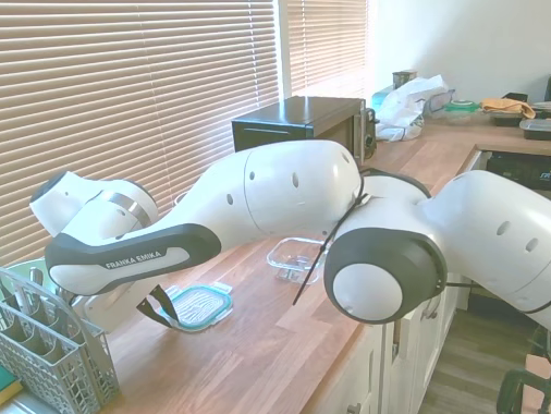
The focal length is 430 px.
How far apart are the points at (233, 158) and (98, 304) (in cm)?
39.0
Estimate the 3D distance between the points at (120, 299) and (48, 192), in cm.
22.2
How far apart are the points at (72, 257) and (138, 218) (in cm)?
10.9
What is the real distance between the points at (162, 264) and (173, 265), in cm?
1.3
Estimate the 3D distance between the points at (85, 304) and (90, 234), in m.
0.198
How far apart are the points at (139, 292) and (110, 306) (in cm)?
5.5
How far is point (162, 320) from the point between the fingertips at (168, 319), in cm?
2.3
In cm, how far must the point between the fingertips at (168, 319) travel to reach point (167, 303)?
4.3
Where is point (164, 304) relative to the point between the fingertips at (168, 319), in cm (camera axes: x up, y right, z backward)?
3.5, 0.1, 2.7
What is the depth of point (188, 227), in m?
0.483
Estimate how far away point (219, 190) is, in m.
0.483
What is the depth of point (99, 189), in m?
0.614
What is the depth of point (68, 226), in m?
0.568
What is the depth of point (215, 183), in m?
0.488
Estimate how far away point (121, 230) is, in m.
0.583
